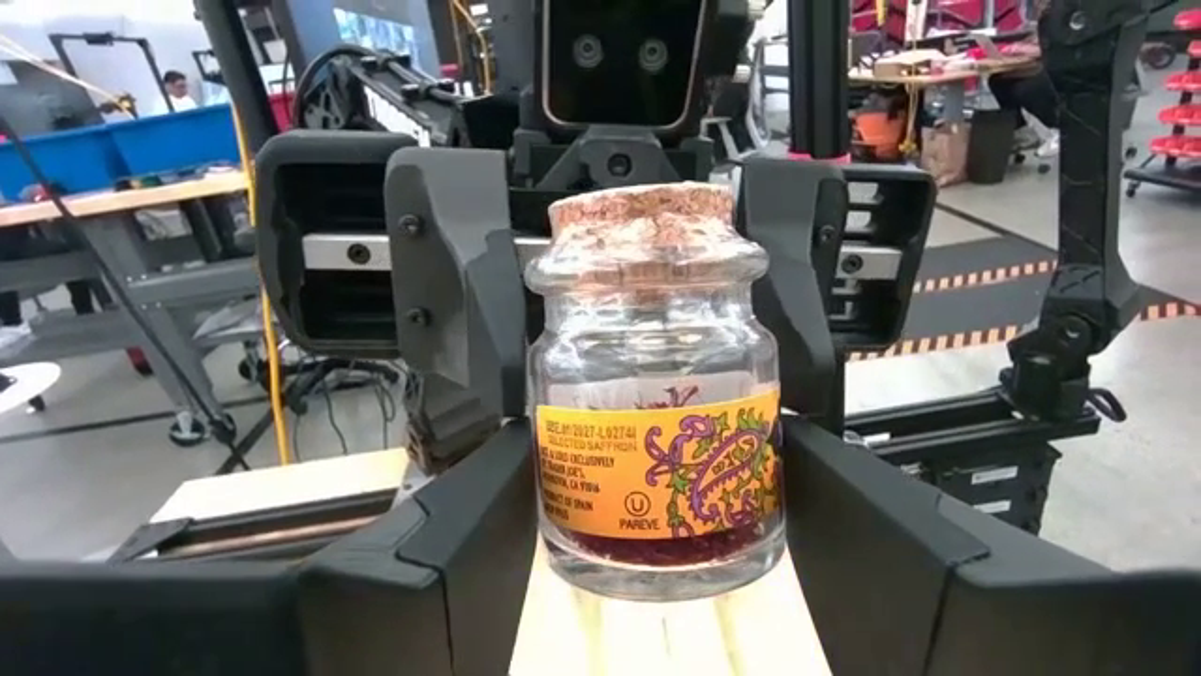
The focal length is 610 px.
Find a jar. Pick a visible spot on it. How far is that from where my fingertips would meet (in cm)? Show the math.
Where the fingertips would meet: at (661, 450), depth ≈ 11.0 cm
Jar: at (652, 353), depth ≈ 8.2 cm
Ahead = object depth - fingertip depth = 8.2 - 11.0 = -2.8 cm
Right of the fingertips ≈ -0.4 cm
Down from the fingertips ≈ -1.8 cm
Straight-line distance = sqrt(ahead^2 + right^2 + down^2) = sqrt((-2.8)^2 + (-0.4)^2 + (-1.8)^2) = 3.4 cm
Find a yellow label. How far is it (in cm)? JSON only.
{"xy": [657, 472], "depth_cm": 8.2}
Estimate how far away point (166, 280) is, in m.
2.166
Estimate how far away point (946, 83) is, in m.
4.108
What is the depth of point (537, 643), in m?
0.490
